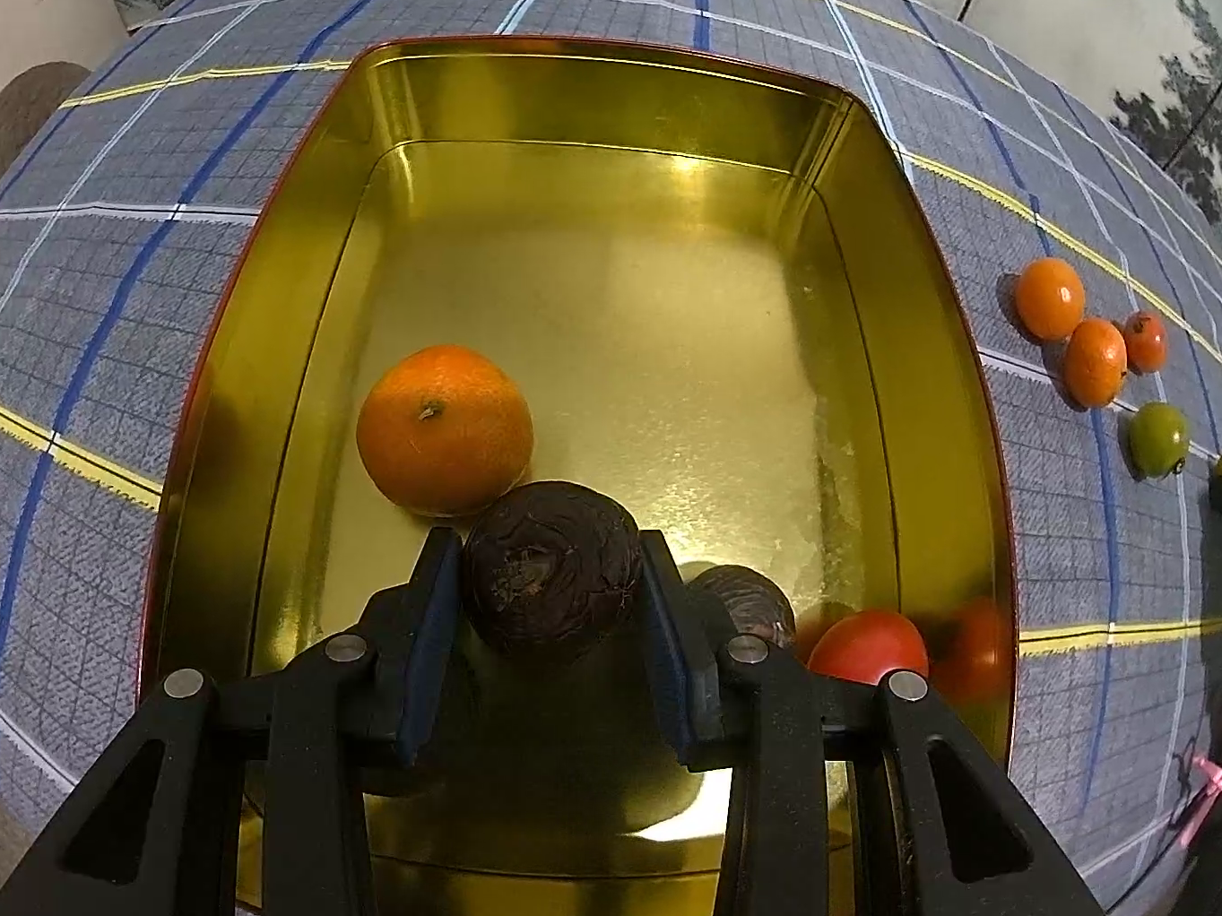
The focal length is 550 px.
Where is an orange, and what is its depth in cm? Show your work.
Position in the image: (446, 429)
Opposite edges: (373, 484), (514, 382)
Apparent size = sqrt((514 - 373)^2 + (484 - 382)^2) = 174 px
Real size: about 3.9 cm
Depth = focal length * real size / apparent size = 550 * 3.9 / 174 = 12.3 cm
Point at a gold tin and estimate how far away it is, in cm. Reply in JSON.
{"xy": [630, 90], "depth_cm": 16.8}
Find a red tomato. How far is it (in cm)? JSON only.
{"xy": [868, 645], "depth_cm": 9.9}
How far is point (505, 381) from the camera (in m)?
0.125
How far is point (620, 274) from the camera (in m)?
0.170
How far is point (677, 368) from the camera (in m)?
0.156
